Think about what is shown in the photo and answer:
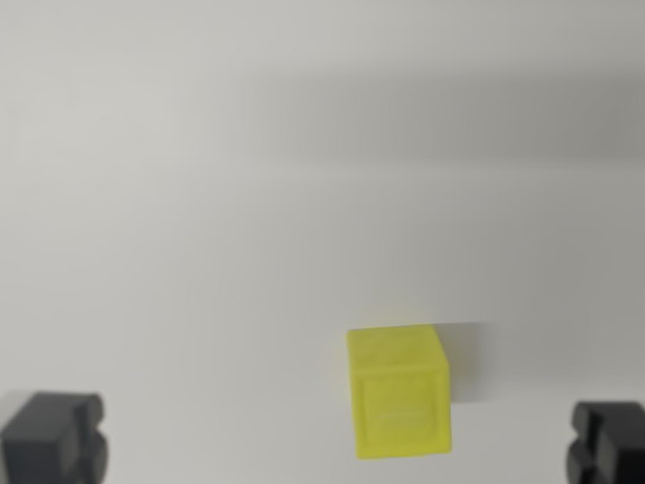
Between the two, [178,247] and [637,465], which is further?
[178,247]

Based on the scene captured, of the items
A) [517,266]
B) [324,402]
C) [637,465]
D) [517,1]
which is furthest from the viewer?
[324,402]

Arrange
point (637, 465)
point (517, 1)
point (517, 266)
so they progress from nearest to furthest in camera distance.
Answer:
point (637, 465) < point (517, 1) < point (517, 266)

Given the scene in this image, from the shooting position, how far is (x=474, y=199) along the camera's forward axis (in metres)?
0.341

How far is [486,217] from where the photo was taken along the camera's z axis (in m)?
0.343

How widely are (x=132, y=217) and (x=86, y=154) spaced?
0.043m

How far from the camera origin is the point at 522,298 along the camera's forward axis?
355mm

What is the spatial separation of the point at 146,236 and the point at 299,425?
6.03 inches

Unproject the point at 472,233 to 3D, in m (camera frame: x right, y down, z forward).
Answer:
(0.088, -0.005, 0.346)

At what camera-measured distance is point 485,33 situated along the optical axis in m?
0.318

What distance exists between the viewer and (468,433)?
0.379 m

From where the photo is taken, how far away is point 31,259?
0.359m

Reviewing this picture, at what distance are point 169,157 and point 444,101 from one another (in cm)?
15.7

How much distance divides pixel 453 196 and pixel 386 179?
4.0cm

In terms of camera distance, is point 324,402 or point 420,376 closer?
point 420,376

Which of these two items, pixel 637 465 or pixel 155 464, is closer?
pixel 637 465

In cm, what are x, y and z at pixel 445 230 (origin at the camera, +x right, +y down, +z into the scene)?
(7.2, -0.7, 34.6)

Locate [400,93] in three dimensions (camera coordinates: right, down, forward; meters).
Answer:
(0.043, -0.082, 0.327)

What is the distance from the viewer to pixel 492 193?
339mm

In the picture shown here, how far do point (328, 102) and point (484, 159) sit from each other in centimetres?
9.3

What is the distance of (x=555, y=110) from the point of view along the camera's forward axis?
32.6 centimetres

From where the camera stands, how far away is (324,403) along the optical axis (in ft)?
1.238

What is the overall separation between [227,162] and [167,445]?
19.0cm
